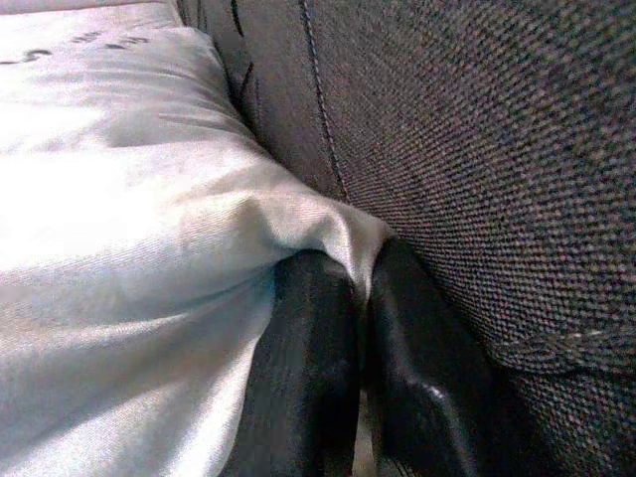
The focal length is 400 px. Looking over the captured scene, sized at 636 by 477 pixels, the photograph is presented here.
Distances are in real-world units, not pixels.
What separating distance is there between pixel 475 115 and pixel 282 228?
0.129ft

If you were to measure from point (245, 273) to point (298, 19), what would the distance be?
8.4cm

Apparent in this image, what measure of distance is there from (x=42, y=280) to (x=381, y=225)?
67 millimetres

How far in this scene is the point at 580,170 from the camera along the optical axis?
53 millimetres

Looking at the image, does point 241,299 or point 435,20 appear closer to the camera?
point 435,20

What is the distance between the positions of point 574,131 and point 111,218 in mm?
84

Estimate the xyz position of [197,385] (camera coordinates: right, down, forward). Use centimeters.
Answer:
(-2.4, 3.0, 8.1)

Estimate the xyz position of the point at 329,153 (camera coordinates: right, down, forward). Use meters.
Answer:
(0.003, -0.026, 0.126)

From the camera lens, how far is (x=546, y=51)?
5.2cm

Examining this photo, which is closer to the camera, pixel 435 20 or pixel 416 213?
pixel 435 20

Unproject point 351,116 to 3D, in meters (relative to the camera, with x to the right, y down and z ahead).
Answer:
(0.008, -0.030, 0.103)

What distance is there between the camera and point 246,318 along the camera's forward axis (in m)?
0.087

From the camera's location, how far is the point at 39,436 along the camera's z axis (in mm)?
71

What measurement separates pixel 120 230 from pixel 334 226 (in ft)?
0.139

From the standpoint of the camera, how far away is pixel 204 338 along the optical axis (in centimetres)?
8.3

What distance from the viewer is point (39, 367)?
70mm

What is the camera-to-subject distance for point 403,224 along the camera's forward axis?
0.306ft

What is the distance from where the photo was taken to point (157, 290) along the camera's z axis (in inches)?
3.00

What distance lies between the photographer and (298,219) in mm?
79

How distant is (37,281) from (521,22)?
90 mm

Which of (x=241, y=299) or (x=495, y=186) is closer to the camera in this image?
(x=495, y=186)
